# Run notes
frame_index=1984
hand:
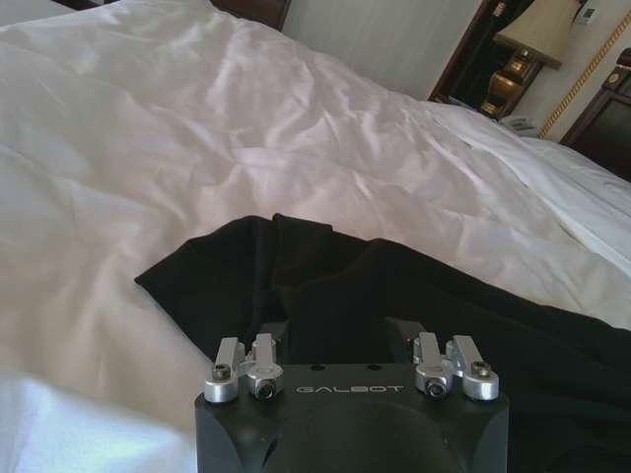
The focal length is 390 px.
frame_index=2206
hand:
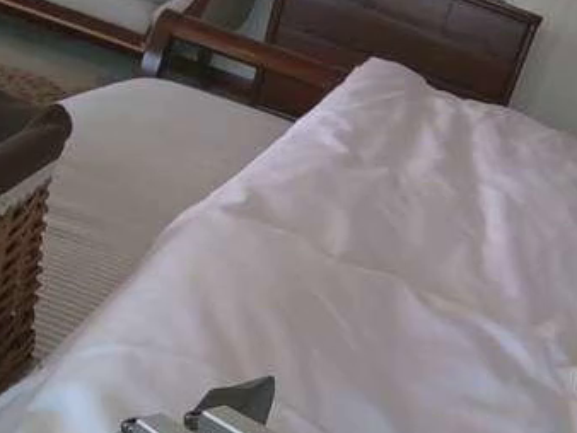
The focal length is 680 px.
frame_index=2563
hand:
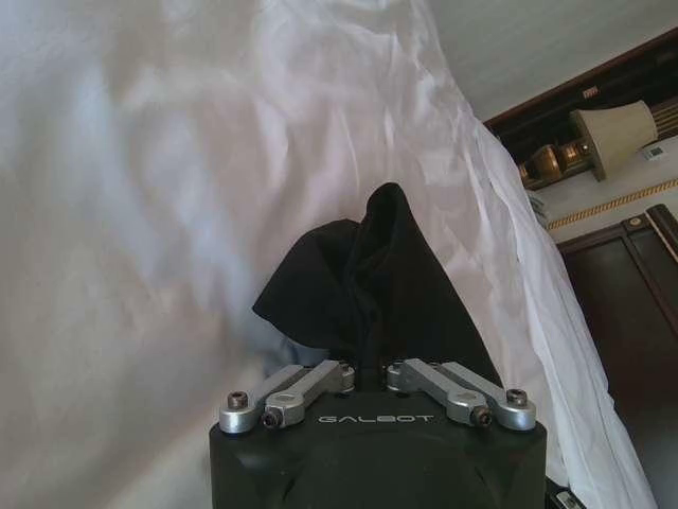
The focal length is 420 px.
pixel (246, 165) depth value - 8 inches
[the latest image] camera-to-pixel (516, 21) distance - 121 inches
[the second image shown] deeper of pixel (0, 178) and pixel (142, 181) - pixel (142, 181)
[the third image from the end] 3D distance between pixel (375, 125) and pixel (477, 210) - 12 inches
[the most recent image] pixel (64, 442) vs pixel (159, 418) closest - pixel (64, 442)
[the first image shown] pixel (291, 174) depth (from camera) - 18 inches
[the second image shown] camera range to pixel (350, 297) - 17 inches
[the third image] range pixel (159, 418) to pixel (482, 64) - 147 inches
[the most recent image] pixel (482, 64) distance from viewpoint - 130 inches
